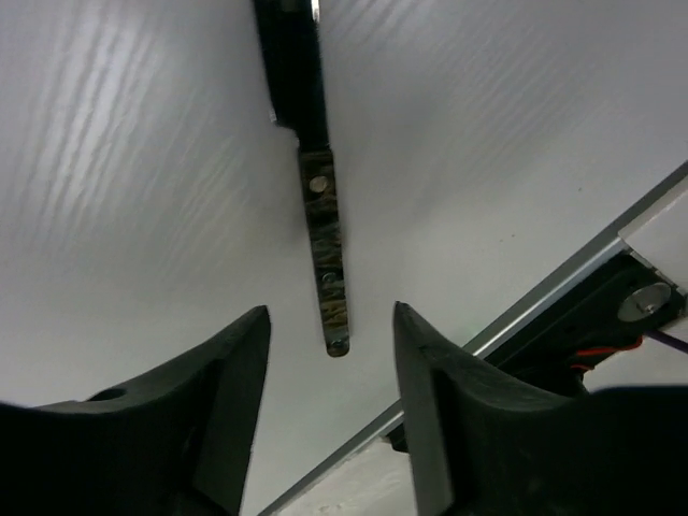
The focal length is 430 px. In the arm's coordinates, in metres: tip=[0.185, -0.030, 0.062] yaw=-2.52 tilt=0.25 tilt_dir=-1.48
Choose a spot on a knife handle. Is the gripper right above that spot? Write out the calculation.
Knife handle: at (326, 247)
Going straight down, the gripper lands at: (322, 259)
Error right in the picture ≈ 0.002 m
Error up in the picture ≈ 0.006 m
Picture right, in the arm's axes = (cos(yaw), sin(yaw)) = (cos(-2.52), sin(-2.52)) = (-0.813, -0.582)
Picture up, in the arm's axes = (-sin(yaw), cos(yaw)) = (0.582, -0.813)
Move = error right × picture right + error up × picture up = 0.002 × (-0.813, -0.582) + 0.006 × (0.582, -0.813) = (0.002, -0.006) m
Goal = tip + move = (0.185, -0.030) + (0.002, -0.006) = (0.187, -0.036) m
Distance to move = √(0.002² + (-0.006)²) = 0.006 m
Lined up (within 0.02 m)? 0.006 < 0.02, so yes
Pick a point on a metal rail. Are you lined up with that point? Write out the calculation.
Metal rail: at (602, 258)
Going straight down, the gripper lands at: (322, 259)
Error right in the picture ≈ 0.149 m
Error up in the picture ≈ -0.031 m
Picture right, in the arm's axes = (cos(yaw), sin(yaw)) = (cos(-2.52), sin(-2.52)) = (-0.813, -0.582)
Picture up, in the arm's axes = (-sin(yaw), cos(yaw)) = (0.582, -0.813)
Move = error right × picture right + error up × picture up = 0.149 × (-0.813, -0.582) + (-0.031) × (0.582, -0.813) = (-0.139, -0.062) m
Goal = tip + move = (0.185, -0.030) + (-0.139, -0.062) = (0.046, -0.092) m
Distance to move = √((-0.139)² + (-0.062)²) = 0.152 m
Lined up (within 0.02 m)? 0.152 ≥ 0.02, so no
